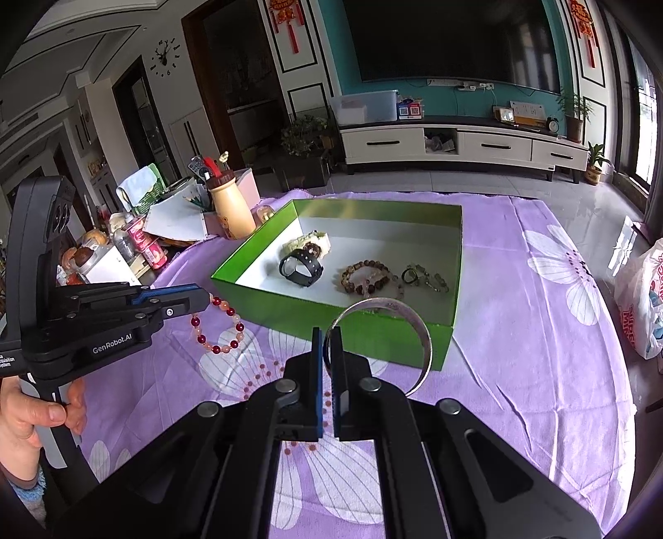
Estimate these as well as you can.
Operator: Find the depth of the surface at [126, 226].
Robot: That's 45 cm.
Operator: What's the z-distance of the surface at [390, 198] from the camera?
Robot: I'd estimate 51 cm.
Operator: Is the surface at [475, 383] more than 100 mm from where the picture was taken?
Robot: Yep
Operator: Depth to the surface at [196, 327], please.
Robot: Depth: 19 cm.
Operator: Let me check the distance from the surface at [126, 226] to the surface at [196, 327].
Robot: I get 46 cm.
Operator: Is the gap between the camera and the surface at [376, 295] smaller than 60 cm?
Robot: Yep
